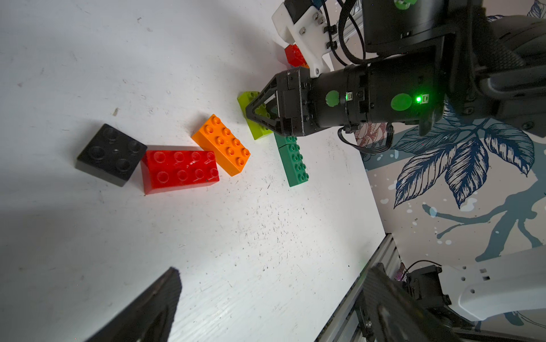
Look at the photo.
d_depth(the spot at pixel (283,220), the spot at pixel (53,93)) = 14.6 centimetres
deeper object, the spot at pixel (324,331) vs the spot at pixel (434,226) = the spot at pixel (434,226)
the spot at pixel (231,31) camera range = 32.0 centimetres
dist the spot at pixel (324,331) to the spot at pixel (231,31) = 46.7 centimetres
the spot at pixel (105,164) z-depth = 13.5 centimetres
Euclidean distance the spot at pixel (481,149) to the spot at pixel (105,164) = 77.8 centimetres
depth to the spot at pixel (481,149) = 51.3 centimetres
